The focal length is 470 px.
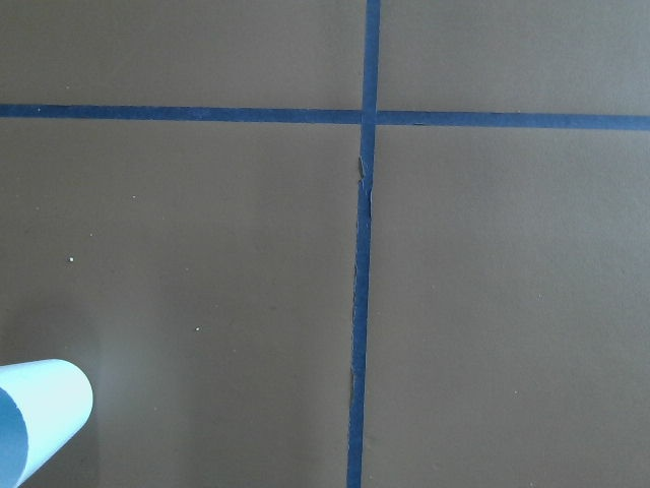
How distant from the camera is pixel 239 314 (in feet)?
1.118

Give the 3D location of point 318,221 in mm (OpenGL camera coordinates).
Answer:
(-6, 15, -338)

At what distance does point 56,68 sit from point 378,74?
0.789 feet

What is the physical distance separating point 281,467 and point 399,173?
0.227 m

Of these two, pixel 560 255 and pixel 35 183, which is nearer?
pixel 560 255

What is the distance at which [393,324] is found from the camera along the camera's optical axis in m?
0.334

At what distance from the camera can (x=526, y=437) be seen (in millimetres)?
328

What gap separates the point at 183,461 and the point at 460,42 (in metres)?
0.362

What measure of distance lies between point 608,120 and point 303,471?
329 mm

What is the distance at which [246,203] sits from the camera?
34.2 centimetres

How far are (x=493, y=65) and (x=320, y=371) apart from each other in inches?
9.84

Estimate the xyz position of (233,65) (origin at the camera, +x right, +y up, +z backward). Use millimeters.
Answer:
(-68, 129, -344)

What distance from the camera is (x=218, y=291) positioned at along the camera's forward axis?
34.2cm

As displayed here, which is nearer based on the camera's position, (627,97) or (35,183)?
(627,97)

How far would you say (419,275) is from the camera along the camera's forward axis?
334 millimetres

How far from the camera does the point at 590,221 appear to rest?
1.075 feet

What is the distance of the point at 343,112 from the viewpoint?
1.110ft

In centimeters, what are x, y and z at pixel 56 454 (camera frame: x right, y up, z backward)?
(-20.0, -15.8, -34.7)

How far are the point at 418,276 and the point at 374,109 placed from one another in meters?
0.123

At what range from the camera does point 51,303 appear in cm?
34.9
